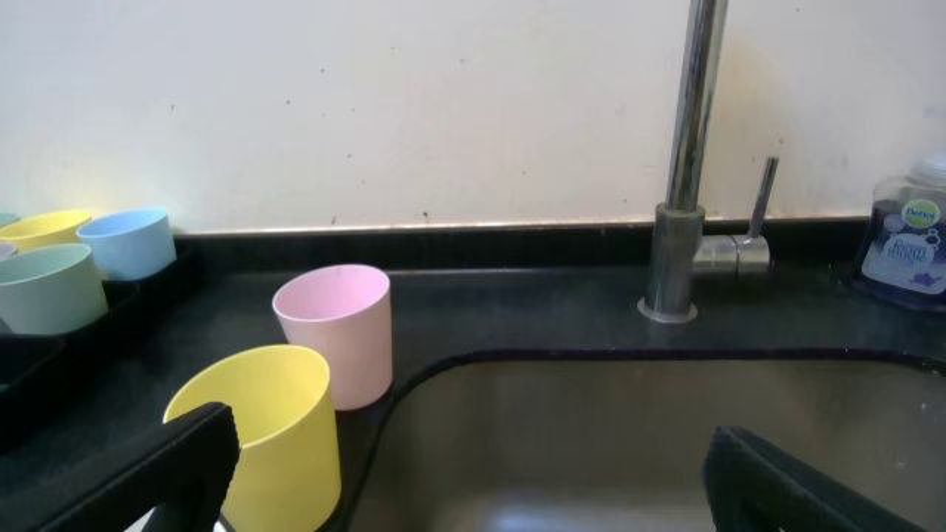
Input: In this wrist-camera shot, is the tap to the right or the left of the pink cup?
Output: right
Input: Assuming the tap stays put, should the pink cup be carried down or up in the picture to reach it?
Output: up
